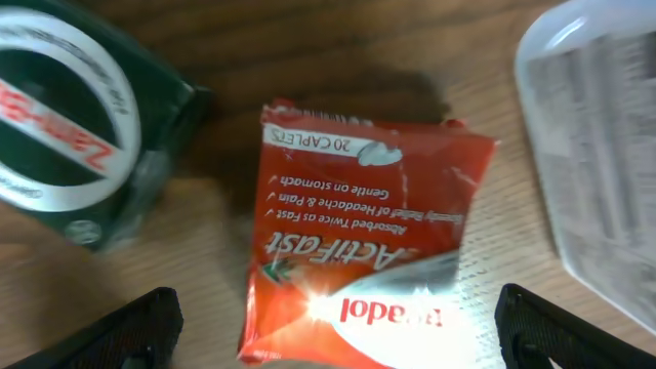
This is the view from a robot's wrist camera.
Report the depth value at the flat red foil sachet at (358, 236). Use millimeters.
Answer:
The depth is 97mm.
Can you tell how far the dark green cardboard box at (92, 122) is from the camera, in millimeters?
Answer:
Looks like 95mm.
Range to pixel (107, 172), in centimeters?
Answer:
It's roughly 9.8cm from the lens.
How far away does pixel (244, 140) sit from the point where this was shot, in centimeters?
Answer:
It's 12.6cm away.
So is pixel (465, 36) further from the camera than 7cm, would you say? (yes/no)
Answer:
yes
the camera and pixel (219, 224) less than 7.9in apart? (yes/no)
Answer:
yes
